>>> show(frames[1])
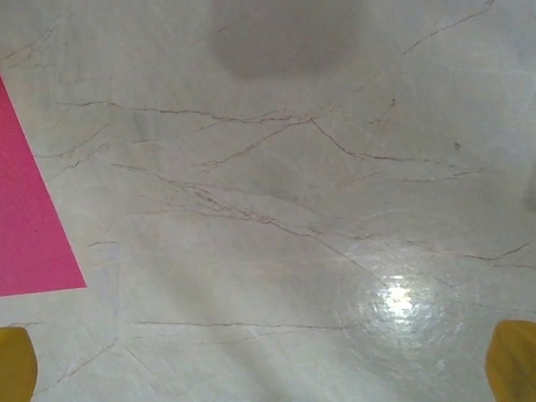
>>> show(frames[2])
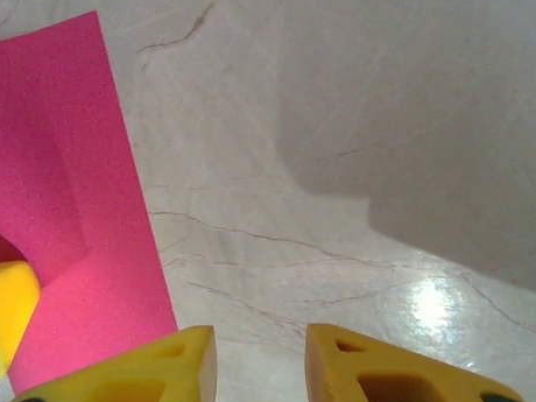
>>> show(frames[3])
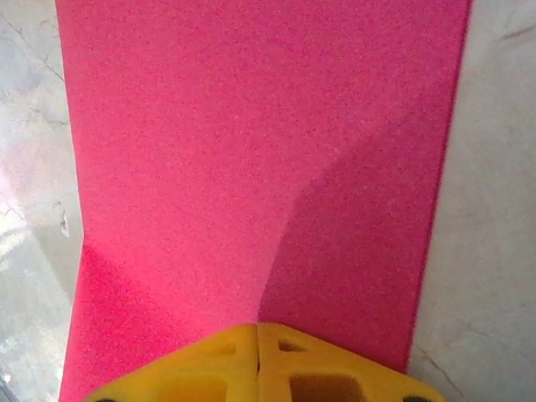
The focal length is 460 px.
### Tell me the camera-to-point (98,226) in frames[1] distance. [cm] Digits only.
19.0

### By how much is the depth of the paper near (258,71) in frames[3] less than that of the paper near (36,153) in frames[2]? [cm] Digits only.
9.0

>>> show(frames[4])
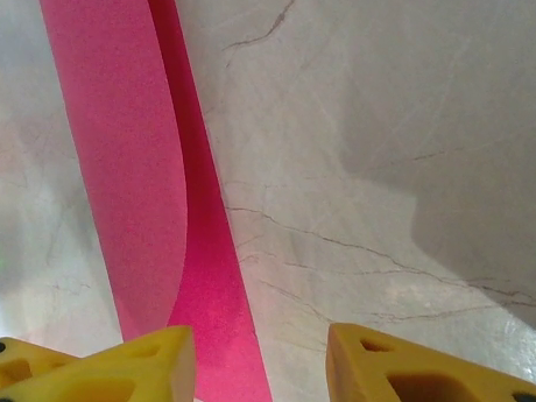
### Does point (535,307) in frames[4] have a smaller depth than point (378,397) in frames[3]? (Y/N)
N.

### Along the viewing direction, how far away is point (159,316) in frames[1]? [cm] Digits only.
19.2

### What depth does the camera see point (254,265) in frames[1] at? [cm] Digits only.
16.1

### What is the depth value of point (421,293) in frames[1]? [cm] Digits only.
13.8

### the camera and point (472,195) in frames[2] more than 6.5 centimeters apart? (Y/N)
Y.

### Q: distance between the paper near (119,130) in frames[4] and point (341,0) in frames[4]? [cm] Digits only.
11.1

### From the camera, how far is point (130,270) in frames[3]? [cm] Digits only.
12.4

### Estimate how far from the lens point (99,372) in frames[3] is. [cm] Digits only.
15.9

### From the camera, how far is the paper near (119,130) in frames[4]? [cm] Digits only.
18.1

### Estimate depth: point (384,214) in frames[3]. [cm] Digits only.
6.6

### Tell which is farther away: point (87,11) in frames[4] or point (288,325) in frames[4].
point (87,11) in frames[4]

